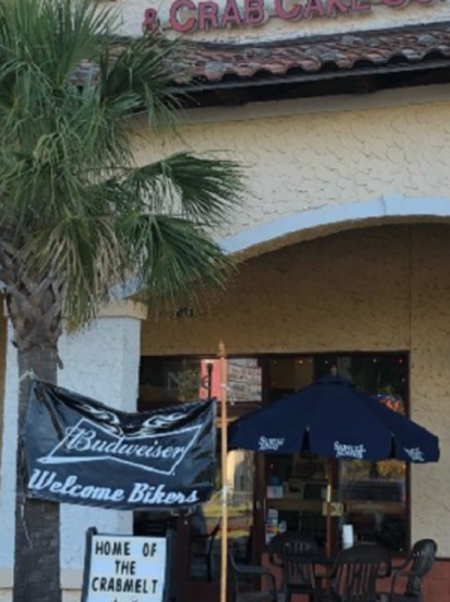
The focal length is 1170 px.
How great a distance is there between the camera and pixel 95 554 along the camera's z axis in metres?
9.55

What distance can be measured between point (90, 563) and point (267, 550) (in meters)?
4.72

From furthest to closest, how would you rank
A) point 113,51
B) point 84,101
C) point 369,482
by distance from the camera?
point 369,482
point 113,51
point 84,101

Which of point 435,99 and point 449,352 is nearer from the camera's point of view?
point 435,99

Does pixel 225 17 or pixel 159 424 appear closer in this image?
pixel 159 424

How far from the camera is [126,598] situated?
30.5ft

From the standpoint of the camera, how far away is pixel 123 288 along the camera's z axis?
1140 cm

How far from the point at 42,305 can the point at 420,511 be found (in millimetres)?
5746

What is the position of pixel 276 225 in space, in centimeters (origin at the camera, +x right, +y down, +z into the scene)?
(49, -71, 1114)

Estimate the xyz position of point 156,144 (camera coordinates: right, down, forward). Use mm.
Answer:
(-685, -1567, 11774)

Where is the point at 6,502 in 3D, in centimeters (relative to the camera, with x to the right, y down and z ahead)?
(-213, 196, 1157)

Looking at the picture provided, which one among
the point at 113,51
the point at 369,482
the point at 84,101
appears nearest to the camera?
the point at 84,101

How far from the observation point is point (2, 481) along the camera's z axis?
11.7 m

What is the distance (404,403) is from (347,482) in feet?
3.86

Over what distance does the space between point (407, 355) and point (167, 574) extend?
5.33 m

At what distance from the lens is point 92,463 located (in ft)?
31.3

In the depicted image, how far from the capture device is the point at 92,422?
968cm

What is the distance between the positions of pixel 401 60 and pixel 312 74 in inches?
32.5

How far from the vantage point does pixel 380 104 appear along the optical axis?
10.9m

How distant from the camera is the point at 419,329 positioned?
44.5 feet

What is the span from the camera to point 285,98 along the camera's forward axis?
11.2 m

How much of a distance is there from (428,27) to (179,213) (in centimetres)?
435
